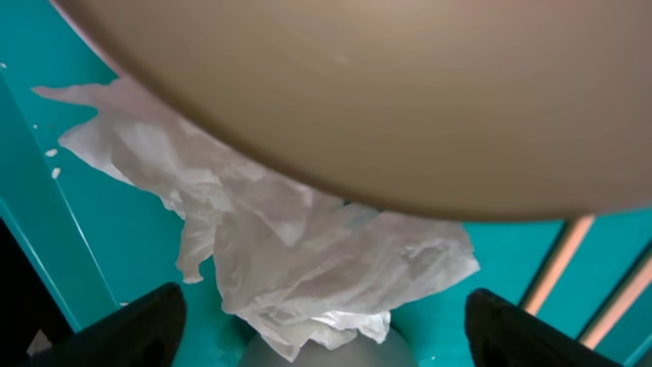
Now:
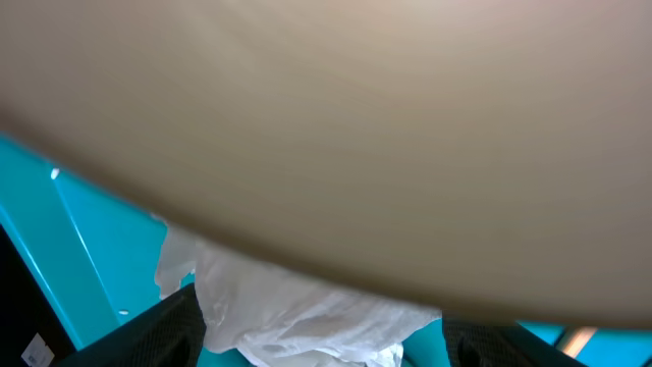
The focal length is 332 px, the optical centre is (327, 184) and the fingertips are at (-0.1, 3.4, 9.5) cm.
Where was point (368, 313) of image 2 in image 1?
[362, 276]
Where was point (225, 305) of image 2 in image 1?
[241, 274]
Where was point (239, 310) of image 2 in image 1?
[252, 277]
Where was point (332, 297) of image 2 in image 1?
[330, 261]
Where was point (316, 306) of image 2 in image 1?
[316, 268]
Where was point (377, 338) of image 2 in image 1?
[371, 303]
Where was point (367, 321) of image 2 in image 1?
[362, 284]
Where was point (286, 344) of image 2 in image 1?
[292, 309]
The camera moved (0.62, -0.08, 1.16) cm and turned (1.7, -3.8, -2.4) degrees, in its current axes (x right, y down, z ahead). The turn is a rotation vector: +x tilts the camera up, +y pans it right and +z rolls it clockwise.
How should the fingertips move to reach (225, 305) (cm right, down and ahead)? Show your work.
Same point in image 1: (241, 274)
Lens distortion: small
Corrected for the turn = (241, 274) rotated by (-1.7, 3.8, 2.4) degrees = (260, 280)
Shift in x = 260 - 225 = 35 px
Pixels from centre = 260 - 327 = -67 px
Depth = (focal length * move right - pixels from centre * move ahead) / shift = (332 * 0.62 - (-67) * 1.16) / 35 = (205.84 - (-77.72)) / 35 = 283.56 / 35 = 8.1 cm
Right of the camera = (x - centre x) * depth / focal length = (225 - 327) * 8.1 / 332 = -2.5 cm
Down from the camera = (y - centre y) * depth / focal length = (305 - 184) * 8.1 / 332 = 3.0 cm
From the fingertips = (right, down, depth) - fingertips = (-2.5, 3.0, 8.1) - (-0.1, 3.4, 9.5) = (-2.4, -0.4, -1.4) cm
Is that point where the fingertips would close? maybe
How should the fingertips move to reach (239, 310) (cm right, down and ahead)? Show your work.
Same point in image 1: (252, 277)
Lens distortion: small
Corrected for the turn = (252, 277) rotated by (-1.7, 3.8, 2.4) degrees = (270, 284)
Shift in x = 270 - 239 = 31 px
Pixels from centre = 270 - 327 = -57 px
Depth = (focal length * move right - pixels from centre * move ahead) / shift = (332 * 0.62 - (-57) * 1.16) / 31 = (205.84 - (-66.12)) / 31 = 271.96 / 31 = 8.8 cm
Right of the camera = (x - centre x) * depth / focal length = (239 - 327) * 8.8 / 332 = -2.3 cm
Down from the camera = (y - centre y) * depth / focal length = (310 - 184) * 8.8 / 332 = 3.3 cm
From the fingertips = (right, down, depth) - fingertips = (-2.3, 3.3, 8.8) - (-0.1, 3.4, 9.5) = (-2.2, -0.1, -0.7) cm
Is that point where the fingertips would close? maybe
